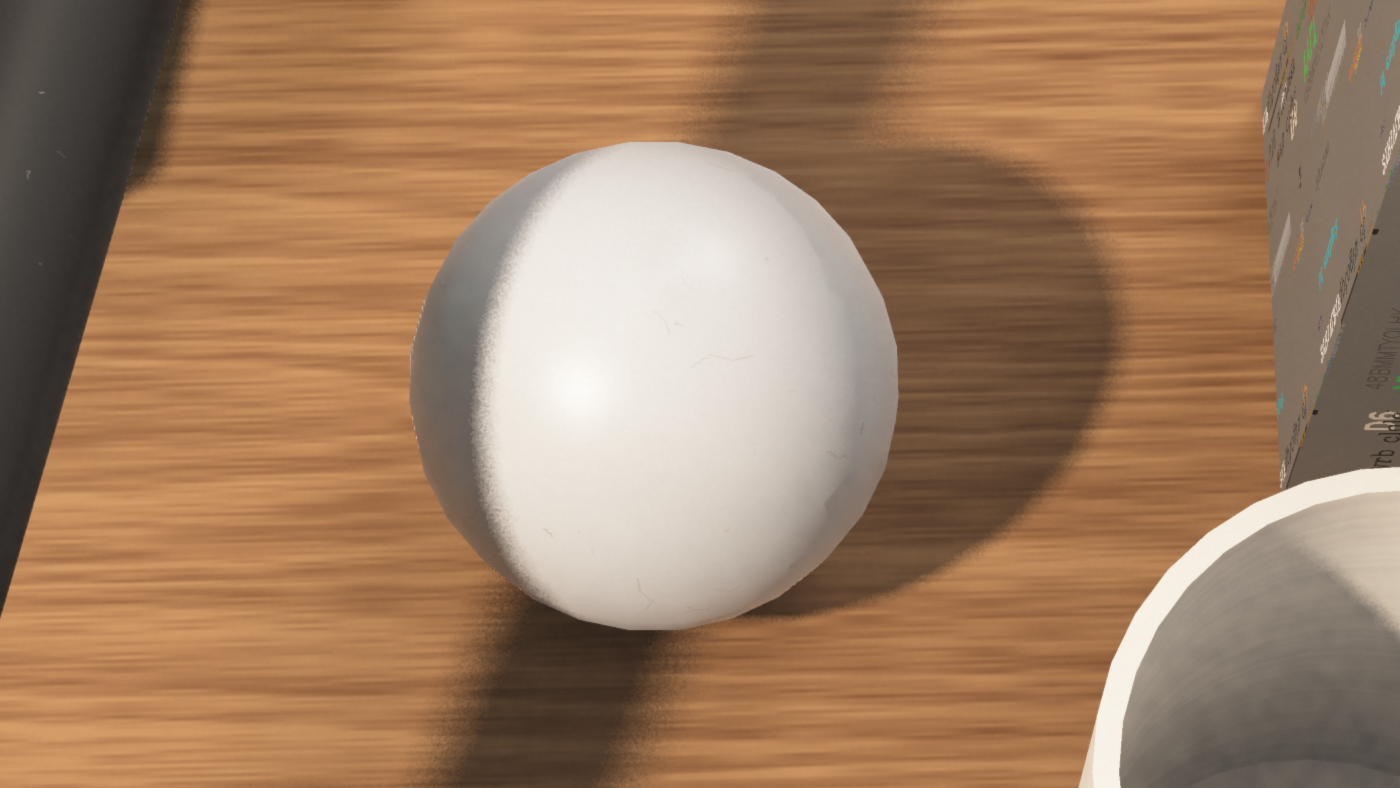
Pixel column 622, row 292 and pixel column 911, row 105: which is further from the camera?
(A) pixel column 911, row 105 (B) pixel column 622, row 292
A
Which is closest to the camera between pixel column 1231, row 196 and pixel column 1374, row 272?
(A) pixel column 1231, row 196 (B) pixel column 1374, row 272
B
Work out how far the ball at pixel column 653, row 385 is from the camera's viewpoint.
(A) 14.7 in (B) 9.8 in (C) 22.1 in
C
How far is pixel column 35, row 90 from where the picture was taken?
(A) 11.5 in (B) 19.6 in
B
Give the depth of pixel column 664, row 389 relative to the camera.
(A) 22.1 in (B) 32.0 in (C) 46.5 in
A
